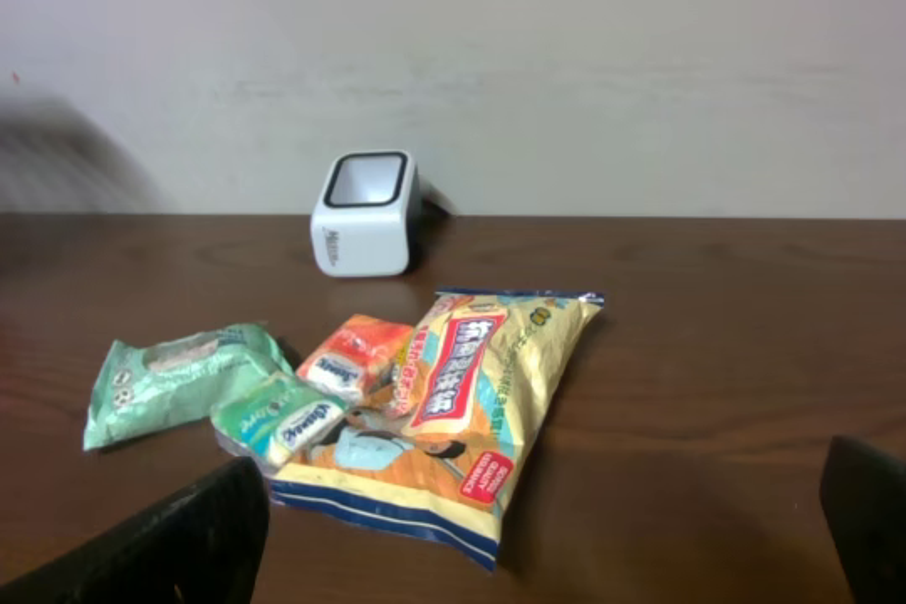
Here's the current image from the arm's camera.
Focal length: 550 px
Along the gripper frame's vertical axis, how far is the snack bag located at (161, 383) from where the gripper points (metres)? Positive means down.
0.115

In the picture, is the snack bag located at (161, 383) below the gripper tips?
no

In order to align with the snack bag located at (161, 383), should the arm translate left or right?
left

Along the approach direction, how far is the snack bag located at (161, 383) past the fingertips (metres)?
0.210

